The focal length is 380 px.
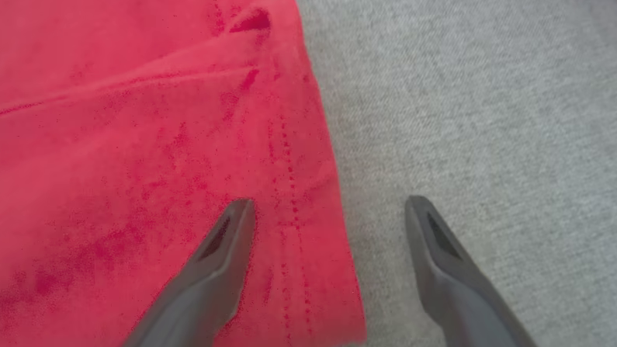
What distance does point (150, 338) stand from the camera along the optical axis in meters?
0.069

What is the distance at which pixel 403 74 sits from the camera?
12.2cm

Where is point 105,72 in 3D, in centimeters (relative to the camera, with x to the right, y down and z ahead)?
(-6.7, -3.3, 13.6)

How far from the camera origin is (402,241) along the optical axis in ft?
0.341

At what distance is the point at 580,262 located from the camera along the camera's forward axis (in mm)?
98

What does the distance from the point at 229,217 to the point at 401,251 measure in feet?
0.156

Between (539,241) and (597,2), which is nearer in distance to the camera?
(539,241)

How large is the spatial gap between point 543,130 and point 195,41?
0.374 feet

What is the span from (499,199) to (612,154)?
3.9cm

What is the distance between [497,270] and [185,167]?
0.094 m

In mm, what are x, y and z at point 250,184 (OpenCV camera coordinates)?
(-17, 3, 114)

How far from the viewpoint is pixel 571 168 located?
10.7 centimetres

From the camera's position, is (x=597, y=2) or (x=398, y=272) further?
(x=597, y=2)

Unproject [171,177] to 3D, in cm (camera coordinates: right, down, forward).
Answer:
(-4.0, 0.1, 11.7)

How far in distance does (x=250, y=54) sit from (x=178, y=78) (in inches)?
0.88

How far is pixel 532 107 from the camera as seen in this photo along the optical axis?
114 millimetres

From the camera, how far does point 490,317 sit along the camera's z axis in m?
0.065

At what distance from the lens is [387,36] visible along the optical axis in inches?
5.01

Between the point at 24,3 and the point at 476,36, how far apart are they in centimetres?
16.2

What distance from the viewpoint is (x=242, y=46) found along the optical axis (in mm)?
121
